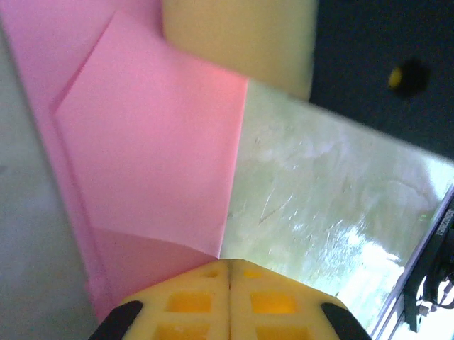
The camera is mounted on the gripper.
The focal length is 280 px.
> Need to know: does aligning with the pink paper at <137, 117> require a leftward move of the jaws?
yes
